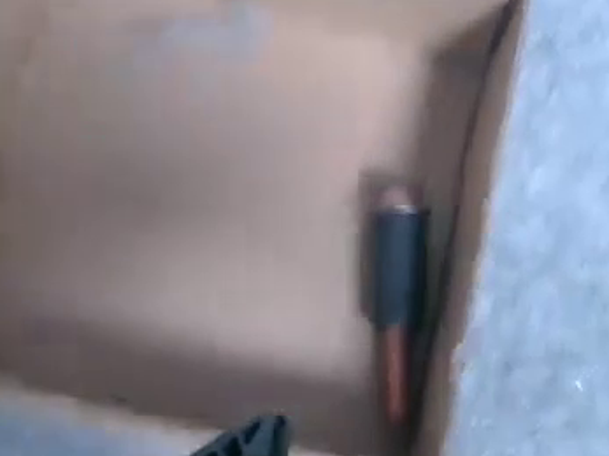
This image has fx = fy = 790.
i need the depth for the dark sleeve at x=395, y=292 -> 22.9 centimetres
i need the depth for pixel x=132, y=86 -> 26.3 centimetres
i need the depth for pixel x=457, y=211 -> 24.9 centimetres
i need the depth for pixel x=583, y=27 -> 26.7 centimetres
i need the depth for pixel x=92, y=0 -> 27.1 centimetres
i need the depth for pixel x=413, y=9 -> 24.0 centimetres
